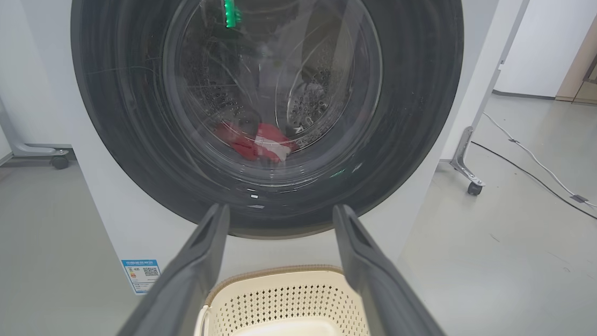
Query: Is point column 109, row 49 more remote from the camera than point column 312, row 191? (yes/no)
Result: no
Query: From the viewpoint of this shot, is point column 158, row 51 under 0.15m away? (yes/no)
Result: no
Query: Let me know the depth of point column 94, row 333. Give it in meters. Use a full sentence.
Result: Point column 94, row 333 sits 0.46m from the camera.
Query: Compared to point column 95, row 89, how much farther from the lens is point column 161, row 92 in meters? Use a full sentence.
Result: From the camera, point column 161, row 92 is more distant than point column 95, row 89 by 0.07m.
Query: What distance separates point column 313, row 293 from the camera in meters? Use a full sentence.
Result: The distance from the camera to point column 313, row 293 is 0.50m.
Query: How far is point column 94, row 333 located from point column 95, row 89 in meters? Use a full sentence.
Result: Point column 94, row 333 and point column 95, row 89 sit about 0.48m from each other.
